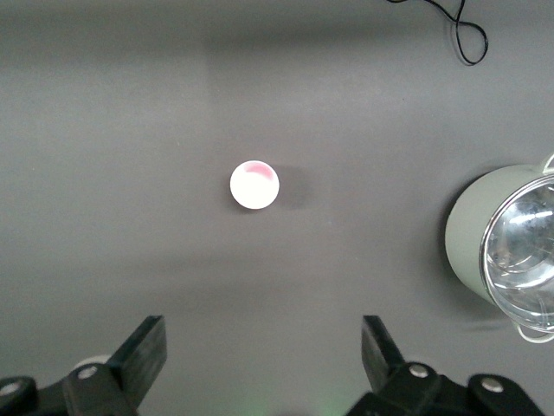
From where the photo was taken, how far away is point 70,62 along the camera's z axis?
22.61 inches

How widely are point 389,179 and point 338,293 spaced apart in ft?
0.771

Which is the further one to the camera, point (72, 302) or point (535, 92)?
point (72, 302)

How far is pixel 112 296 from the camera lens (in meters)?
0.650

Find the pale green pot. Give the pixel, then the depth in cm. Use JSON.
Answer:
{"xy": [502, 260], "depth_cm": 60.0}

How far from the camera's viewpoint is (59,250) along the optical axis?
63.5 cm

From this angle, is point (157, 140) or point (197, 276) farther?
point (197, 276)

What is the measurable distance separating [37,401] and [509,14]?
74.9cm

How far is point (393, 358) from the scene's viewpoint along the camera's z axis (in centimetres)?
11.4

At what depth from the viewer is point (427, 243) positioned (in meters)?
0.624

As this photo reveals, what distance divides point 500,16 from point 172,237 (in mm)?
686

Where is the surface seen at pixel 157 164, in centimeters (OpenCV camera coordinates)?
(-22.1, -8.1, 60.4)

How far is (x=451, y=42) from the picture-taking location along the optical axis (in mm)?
563

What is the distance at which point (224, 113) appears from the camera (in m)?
0.588

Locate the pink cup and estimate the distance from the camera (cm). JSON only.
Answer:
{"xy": [254, 185], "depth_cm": 59.3}

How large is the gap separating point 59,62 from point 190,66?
0.229m

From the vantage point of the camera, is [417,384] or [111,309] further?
[111,309]

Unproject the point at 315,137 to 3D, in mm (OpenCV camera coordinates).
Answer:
(64, -127, 593)

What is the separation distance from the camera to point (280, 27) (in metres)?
0.561
